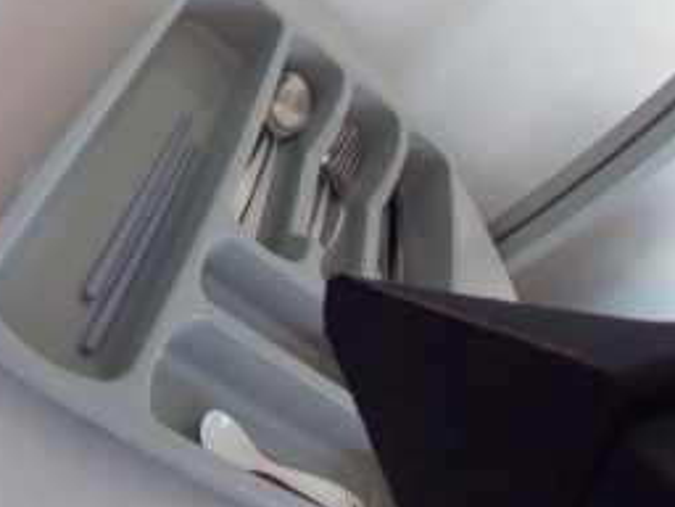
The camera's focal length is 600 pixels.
Depth comparison of pixel (188,6) and pixel (610,273): the farther is pixel (610,273).
The camera sees pixel (90,83) at a depth of 13.7 inches.
Between pixel (478,101) and pixel (104,357), the more distant from the lens is pixel (478,101).
The camera sees pixel (431,371) at a depth of 3.1 inches.
